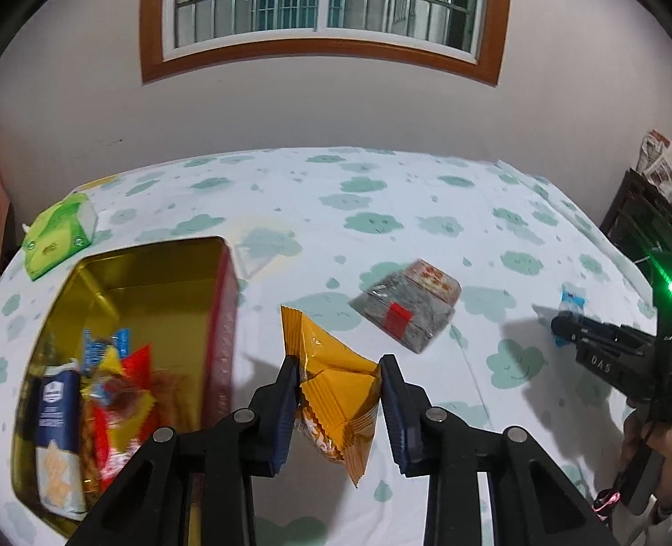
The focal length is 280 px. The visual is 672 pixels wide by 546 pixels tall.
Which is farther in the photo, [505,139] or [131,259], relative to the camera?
[505,139]

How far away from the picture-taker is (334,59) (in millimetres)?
843

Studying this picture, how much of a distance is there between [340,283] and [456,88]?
3.820 feet

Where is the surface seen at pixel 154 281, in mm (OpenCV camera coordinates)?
(-174, 5, 226)

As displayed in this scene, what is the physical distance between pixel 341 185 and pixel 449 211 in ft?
0.515

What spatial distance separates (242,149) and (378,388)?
1.196 meters

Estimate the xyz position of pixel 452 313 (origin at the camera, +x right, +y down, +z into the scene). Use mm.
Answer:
(88, 30, 194)

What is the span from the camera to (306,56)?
2.707ft

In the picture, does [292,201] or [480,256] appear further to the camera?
[292,201]

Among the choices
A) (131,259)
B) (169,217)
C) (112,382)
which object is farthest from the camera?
(169,217)

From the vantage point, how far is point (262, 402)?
7.8 cm

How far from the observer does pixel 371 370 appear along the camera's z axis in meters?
0.106

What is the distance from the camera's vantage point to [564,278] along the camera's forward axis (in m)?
0.274

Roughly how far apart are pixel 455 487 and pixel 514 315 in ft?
0.772

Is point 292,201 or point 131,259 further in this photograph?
point 292,201

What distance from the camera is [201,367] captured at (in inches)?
7.02

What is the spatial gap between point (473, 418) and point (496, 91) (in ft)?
4.427

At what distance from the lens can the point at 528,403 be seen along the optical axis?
6.37 inches

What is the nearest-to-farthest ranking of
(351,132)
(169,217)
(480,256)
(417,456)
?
(417,456), (480,256), (169,217), (351,132)

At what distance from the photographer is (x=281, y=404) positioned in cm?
7.7

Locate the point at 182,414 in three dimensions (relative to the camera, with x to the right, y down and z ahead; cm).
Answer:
(-10.1, 9.0, 14.4)

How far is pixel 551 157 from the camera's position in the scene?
1.092 m

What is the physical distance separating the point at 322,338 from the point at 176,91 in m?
1.267
